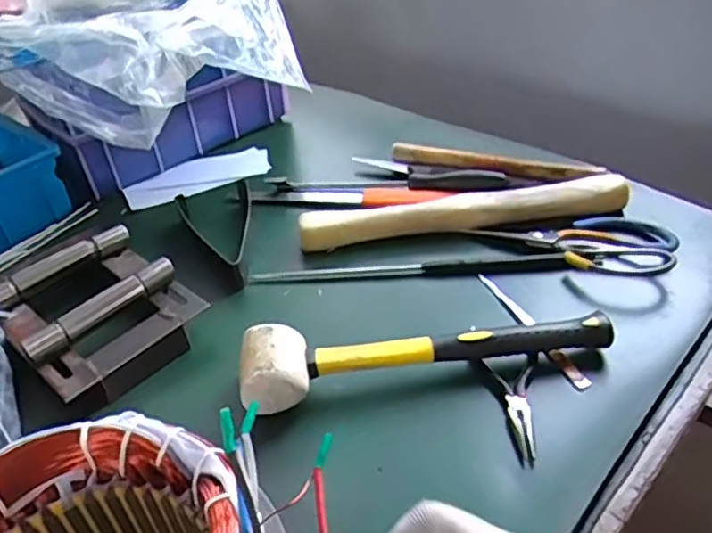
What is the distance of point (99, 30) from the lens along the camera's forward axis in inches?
23.17

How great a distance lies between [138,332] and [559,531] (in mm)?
353

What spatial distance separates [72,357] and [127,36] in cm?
29.1

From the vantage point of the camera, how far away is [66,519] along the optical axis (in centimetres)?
29.1

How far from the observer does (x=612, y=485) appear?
0.441 m

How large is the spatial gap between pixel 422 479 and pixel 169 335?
238mm

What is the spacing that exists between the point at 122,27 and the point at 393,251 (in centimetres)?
32.6

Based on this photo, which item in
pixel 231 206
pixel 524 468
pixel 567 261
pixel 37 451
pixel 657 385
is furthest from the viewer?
pixel 231 206

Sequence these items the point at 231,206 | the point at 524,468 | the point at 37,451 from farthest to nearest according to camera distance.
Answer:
1. the point at 231,206
2. the point at 524,468
3. the point at 37,451

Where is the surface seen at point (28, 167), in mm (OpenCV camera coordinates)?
(-344, -104, 688)

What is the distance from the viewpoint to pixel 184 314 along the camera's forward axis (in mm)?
556

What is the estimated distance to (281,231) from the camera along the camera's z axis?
0.697 metres

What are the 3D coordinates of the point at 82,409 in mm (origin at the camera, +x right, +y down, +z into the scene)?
(-218, 114, 523)

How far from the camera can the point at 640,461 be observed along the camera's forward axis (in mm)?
452

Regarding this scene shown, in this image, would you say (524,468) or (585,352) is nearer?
(524,468)

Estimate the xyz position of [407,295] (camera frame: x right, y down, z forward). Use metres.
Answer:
(0.049, 0.027, 0.621)

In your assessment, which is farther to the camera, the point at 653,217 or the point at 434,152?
the point at 434,152

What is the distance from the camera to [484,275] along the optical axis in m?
0.612

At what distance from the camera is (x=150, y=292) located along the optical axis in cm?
57.1

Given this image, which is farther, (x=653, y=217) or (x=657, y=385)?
(x=653, y=217)

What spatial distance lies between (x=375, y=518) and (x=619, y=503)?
161 millimetres

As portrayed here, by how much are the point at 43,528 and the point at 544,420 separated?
33.3cm

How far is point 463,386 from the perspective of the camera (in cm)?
51.1
